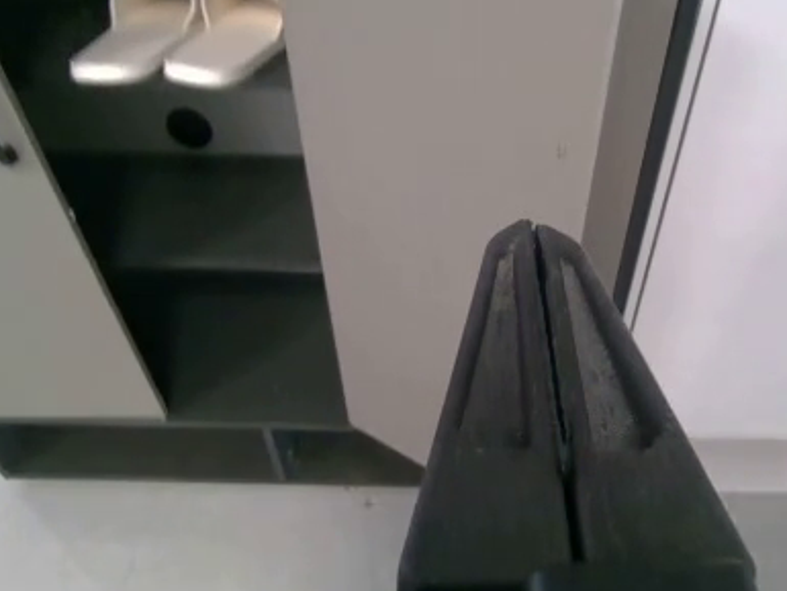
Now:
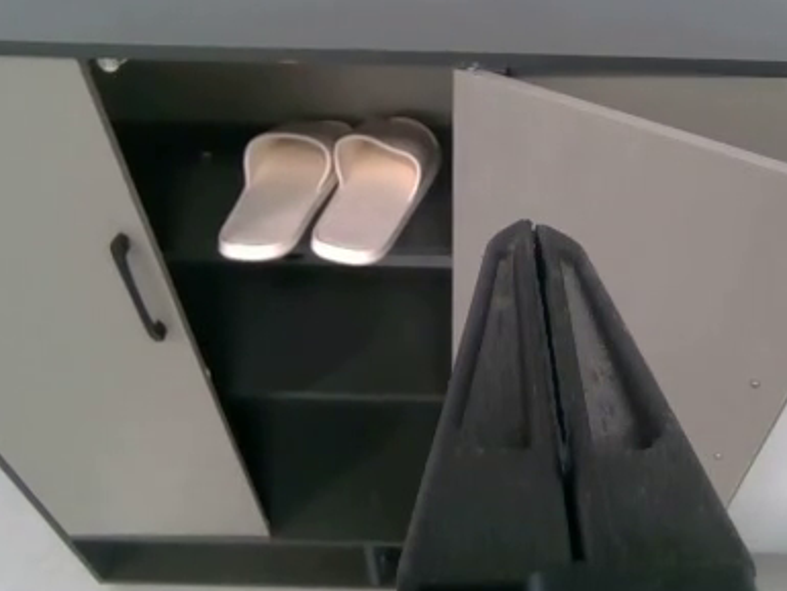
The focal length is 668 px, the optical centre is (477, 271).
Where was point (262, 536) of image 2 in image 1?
[159, 417]
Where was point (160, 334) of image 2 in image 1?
[10, 159]
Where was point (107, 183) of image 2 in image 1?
out of view
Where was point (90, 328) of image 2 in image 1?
out of view
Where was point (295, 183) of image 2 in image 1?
[158, 23]
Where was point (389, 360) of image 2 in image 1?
[280, 234]
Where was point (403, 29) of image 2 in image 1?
out of view
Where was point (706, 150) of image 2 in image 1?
out of view
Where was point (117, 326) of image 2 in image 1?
out of view
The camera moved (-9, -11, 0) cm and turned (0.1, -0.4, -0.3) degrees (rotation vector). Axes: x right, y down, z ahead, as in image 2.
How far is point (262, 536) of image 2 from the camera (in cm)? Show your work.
Match in image 1: (159, 417)
Lens distortion: small
With the camera's turn undone = (159, 417) rotated by (-0.1, 0.4, 0.3) degrees = (164, 416)
Parallax in y = 416 − 536 = -120 px
Pixels from centre = 416 − 271 = 145 px
Depth = (focal length × move down − pixels from centre × move ahead) ÷ parallax = (668 × (-11) − 145 × 0) ÷ (-120) = (-7348 − 0) ÷ (-120) = -7348 ÷ (-120) = 61.2 cm
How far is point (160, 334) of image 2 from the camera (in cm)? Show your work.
Match in image 1: (10, 159)
Lens distortion: small
With the camera's turn undone = (10, 159) rotated by (-0.1, 0.4, 0.3) degrees = (18, 158)
Parallax in y = 158 − 334 = -176 px
Pixels from centre = 158 − 271 = -113 px
Depth = (focal length × move down − pixels from centre × move ahead) ÷ parallax = (668 × (-11) − (-113) × 0) ÷ (-176) = (-7348 − 0) ÷ (-176) = -7348 ÷ (-176) = 41.8 cm
